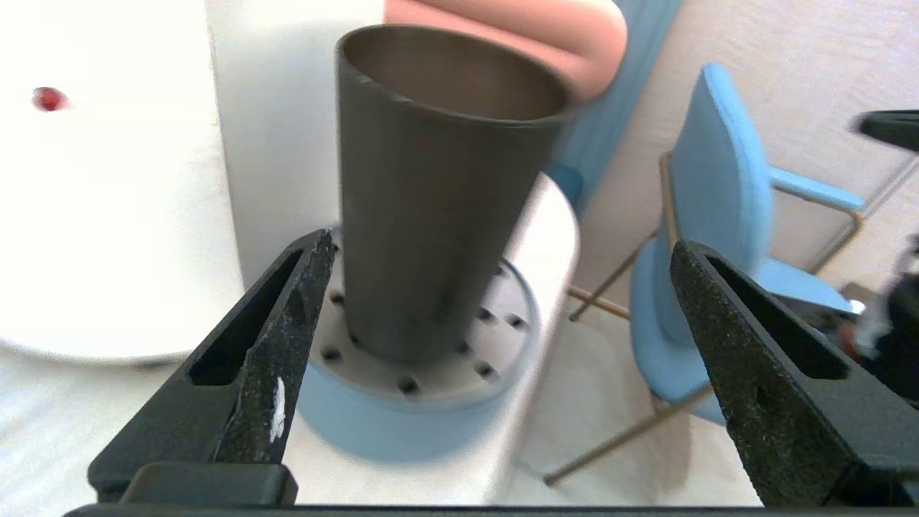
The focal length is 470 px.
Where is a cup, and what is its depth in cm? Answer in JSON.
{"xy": [431, 200], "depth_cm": 15.0}
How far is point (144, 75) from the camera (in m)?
0.463
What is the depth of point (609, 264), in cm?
138.6
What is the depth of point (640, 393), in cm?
126.8
